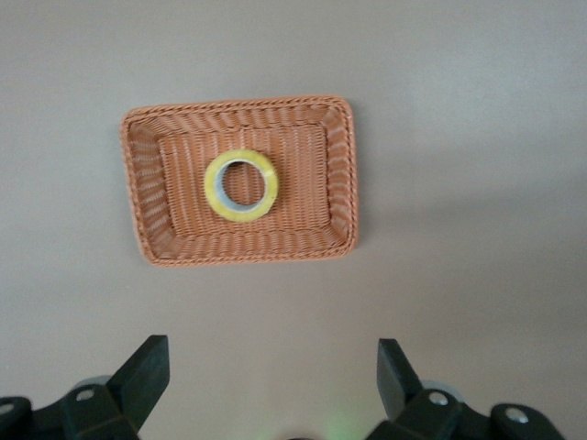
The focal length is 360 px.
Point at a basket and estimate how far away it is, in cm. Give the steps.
Location: (304, 133)
Endpoints: (128, 189), (356, 174)
Size in pixels = sqrt((356 - 128)**2 + (189 - 174)**2) = 228 px
Actual size ~ 34.5 cm
Distance from the camera = focal length * actual size / size in pixels = 360 * 34.5 / 228 = 54.5 cm
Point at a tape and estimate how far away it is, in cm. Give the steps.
Location: (225, 206)
Endpoints: (204, 185), (278, 185)
Size in pixels = 278 - 204 = 74 px
Actual size ~ 11.3 cm
Distance from the camera = focal length * actual size / size in pixels = 360 * 11.3 / 74 = 55.0 cm
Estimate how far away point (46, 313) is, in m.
0.646
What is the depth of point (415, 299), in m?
0.637
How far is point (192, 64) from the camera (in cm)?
55.9
